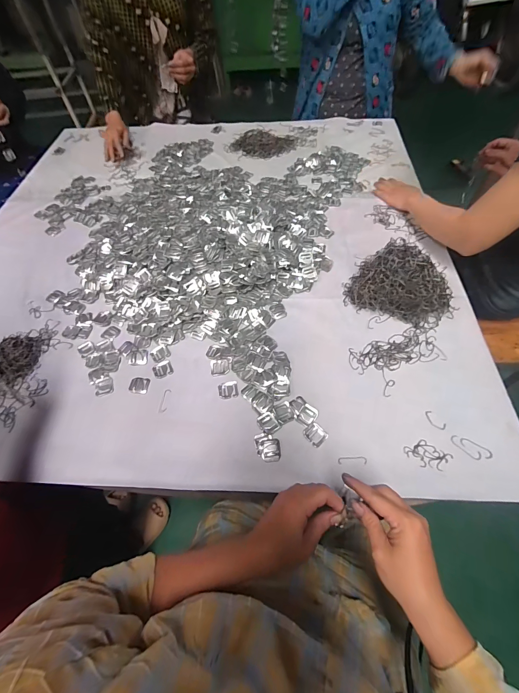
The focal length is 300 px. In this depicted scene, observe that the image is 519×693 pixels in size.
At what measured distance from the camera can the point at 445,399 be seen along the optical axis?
0.523 m

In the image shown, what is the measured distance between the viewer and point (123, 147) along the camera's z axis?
3.285 ft

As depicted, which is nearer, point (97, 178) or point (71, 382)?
point (71, 382)

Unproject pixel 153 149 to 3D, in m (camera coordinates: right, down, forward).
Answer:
(-0.355, -0.658, 1.005)

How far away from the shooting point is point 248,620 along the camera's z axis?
0.253 meters

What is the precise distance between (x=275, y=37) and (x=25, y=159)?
1.226m

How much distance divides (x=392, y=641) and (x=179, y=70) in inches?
57.59

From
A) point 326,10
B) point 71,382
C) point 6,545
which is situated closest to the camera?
point 6,545

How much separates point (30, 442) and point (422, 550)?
58.5 cm

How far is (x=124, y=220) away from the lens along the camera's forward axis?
79.4 centimetres

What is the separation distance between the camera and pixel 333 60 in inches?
39.65

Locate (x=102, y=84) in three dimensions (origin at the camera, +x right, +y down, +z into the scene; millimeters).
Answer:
(-539, -901, 1032)

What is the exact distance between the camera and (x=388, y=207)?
80.5cm

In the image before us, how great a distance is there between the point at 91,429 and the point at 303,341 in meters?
0.411

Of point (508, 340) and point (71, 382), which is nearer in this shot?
point (71, 382)

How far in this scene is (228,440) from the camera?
1.650ft

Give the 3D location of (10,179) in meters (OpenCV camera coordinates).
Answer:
(-0.910, -0.610, 1.099)

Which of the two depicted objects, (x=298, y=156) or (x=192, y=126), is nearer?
(x=298, y=156)

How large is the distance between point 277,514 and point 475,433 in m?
0.363

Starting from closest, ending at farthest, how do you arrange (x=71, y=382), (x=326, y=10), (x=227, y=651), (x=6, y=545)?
1. (x=227, y=651)
2. (x=6, y=545)
3. (x=71, y=382)
4. (x=326, y=10)

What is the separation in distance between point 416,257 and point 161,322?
50.1 centimetres

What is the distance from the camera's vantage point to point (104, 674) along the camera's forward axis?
18.7cm

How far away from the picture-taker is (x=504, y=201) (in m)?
0.536
